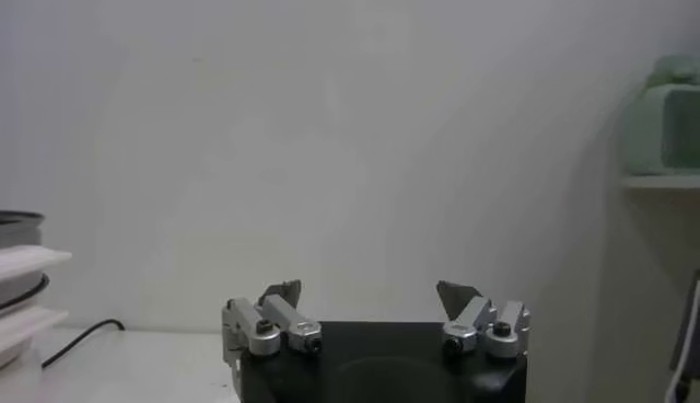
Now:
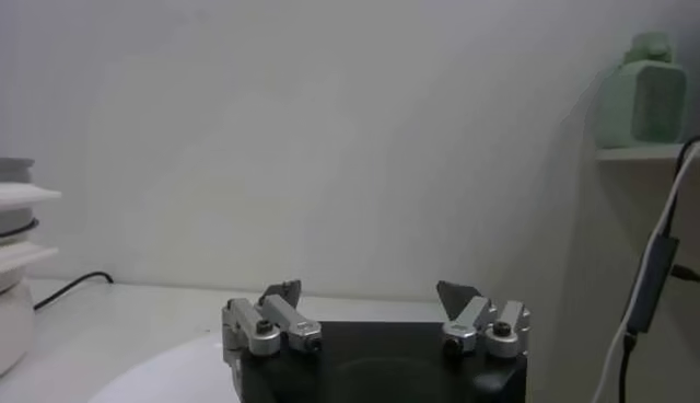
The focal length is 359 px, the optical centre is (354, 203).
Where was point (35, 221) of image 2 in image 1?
[45, 279]
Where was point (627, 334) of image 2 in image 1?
[680, 382]
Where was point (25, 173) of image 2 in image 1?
[36, 232]
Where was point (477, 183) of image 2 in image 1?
[499, 215]
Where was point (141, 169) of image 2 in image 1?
[153, 212]
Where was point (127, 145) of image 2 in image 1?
[139, 188]
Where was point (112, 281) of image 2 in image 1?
[123, 329]
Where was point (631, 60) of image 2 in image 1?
[655, 84]
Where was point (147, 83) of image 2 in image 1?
[158, 126]
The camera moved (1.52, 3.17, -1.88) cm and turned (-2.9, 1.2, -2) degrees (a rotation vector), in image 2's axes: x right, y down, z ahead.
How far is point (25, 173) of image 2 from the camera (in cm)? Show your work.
Match in image 1: (36, 232)
Lens distortion: small
Without the rotation = (36, 232) rotated by (2.9, -1.2, 2) degrees = (22, 203)
Parallax in y = 203 - 173 = 30 px
Pixels from centre = 203 - 203 = 0 px
Depth = (focal length * move down - pixels from centre * move ahead) / parallax = (359 * 3.17 - 0 * (-1.88)) / 30 = (1138.03 - 0) / 30 = 1138.03 / 30 = 37.9 cm
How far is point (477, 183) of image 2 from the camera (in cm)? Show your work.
Match in image 1: (499, 215)
Lens distortion: small
Without the rotation = (499, 215) rotated by (2.9, -1.2, 2) degrees = (490, 202)
Parallax in y = 202 - 183 = 19 px
Pixels from centre = 202 - 203 = -1 px
Depth = (focal length * move down - pixels from centre * move ahead) / parallax = (359 * 3.17 - (-1) * (-1.88)) / 19 = (1138.03 - 1.88) / 19 = 1136.15 / 19 = 59.8 cm
